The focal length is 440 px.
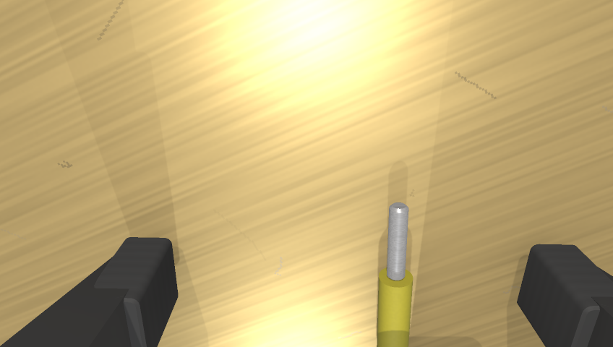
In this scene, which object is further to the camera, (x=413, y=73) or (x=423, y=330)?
(x=423, y=330)

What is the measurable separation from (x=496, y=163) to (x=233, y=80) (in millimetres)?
56

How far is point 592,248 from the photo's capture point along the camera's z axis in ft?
0.33

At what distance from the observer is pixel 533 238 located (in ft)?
0.32

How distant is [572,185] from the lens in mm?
93

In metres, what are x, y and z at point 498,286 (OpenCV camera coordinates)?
(0.046, 0.027, 0.104)

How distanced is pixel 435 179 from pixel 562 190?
2.8cm

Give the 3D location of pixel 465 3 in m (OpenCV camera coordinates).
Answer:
(0.028, -0.030, 0.078)

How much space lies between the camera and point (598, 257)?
0.331ft

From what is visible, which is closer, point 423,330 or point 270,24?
point 270,24

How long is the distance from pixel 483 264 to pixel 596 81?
0.04 metres

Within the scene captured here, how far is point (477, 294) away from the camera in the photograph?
105mm

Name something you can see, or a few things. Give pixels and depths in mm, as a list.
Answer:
- plug (395, 284): 95 mm

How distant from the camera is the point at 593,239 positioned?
0.10m

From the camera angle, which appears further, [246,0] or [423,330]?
[423,330]

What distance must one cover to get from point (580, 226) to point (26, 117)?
0.12 m

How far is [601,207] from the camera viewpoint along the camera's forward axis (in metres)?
0.10

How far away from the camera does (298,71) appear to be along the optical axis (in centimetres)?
8.3
